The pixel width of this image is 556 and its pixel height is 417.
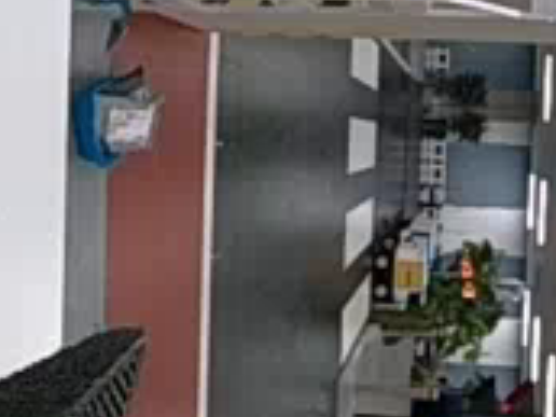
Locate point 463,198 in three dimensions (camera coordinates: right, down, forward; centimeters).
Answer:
(280.1, -13.4, 1029.0)

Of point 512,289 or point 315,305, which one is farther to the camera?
point 512,289

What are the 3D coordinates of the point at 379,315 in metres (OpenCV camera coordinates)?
(1.327, 1.365, 9.034)

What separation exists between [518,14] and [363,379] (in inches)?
269.88

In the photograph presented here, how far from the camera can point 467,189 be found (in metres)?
10.262

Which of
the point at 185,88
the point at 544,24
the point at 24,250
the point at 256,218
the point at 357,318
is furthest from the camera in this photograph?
the point at 357,318

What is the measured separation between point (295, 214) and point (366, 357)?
12.442 ft

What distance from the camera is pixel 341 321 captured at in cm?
698.0

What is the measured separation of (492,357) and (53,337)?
10.392m

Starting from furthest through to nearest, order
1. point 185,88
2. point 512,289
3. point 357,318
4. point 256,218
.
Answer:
point 512,289 → point 357,318 → point 256,218 → point 185,88

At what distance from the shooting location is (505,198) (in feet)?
33.108

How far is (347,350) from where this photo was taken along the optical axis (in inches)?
293.69

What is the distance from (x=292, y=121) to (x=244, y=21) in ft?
6.701

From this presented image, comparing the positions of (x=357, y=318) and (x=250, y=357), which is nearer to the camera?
(x=250, y=357)

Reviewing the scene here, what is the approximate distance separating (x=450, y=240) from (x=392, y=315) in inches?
78.64

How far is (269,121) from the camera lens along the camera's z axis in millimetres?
4202

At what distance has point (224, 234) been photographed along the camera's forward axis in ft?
11.796

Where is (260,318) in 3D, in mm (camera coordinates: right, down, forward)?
(-79, 638, 4271)

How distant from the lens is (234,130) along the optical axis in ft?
11.906

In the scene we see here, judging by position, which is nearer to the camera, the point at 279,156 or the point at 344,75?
the point at 279,156

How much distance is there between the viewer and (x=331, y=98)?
19.380ft

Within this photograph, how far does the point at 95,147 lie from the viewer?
2.165 meters

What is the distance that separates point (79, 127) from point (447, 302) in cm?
777.5
